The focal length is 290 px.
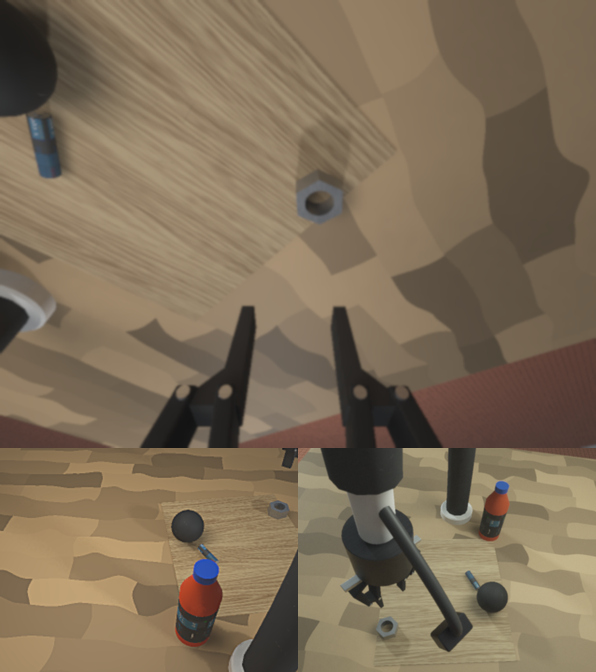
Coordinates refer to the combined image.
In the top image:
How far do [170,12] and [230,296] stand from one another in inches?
10.76

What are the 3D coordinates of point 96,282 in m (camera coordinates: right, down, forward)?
(-0.229, 0.065, 0.325)

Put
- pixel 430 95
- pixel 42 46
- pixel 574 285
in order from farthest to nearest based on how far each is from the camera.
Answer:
pixel 574 285 > pixel 430 95 > pixel 42 46

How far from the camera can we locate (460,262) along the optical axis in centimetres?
31.7

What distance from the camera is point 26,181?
0.247m

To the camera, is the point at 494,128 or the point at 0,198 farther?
the point at 0,198

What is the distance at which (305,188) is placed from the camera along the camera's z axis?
0.232m

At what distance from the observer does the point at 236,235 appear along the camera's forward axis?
0.940ft

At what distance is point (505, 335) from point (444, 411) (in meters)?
2.402

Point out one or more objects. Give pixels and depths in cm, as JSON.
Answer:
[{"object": "battery", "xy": [45, 144], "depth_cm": 21.5}, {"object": "nut", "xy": [321, 208], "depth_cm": 25.7}]

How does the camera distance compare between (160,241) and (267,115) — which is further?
(160,241)

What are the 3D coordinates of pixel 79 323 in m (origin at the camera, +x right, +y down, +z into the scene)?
(-0.283, 0.129, 0.372)

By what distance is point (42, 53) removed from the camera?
0.164 m

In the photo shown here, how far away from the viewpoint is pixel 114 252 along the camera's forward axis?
0.298 metres

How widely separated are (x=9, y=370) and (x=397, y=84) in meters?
0.653

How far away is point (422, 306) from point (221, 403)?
1.064ft

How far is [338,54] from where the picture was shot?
196 millimetres

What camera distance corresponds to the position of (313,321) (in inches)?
14.86
